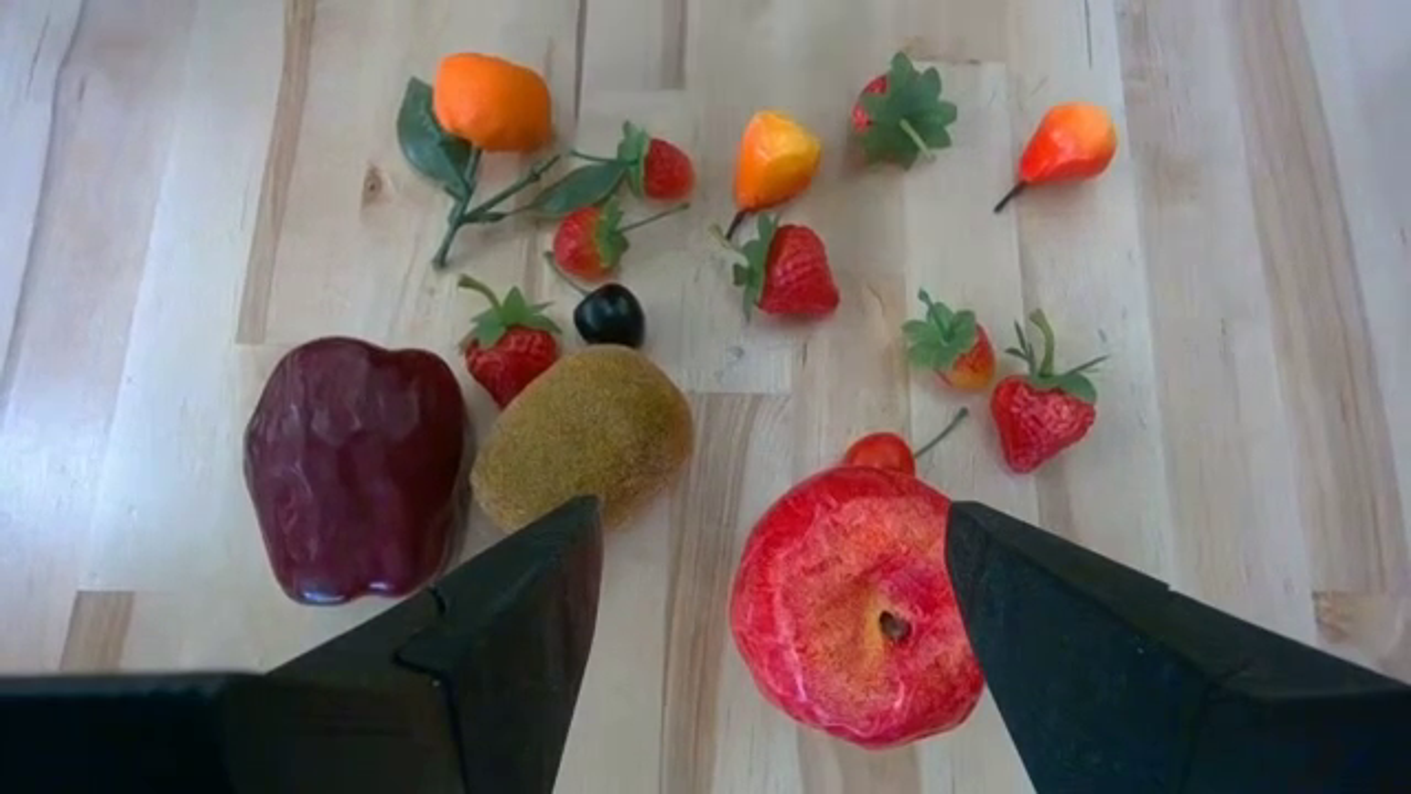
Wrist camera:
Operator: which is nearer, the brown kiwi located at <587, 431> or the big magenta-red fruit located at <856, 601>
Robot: The big magenta-red fruit
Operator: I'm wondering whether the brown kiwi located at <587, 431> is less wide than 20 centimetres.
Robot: Yep
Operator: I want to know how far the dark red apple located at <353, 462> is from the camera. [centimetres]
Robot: About 20.7 centimetres
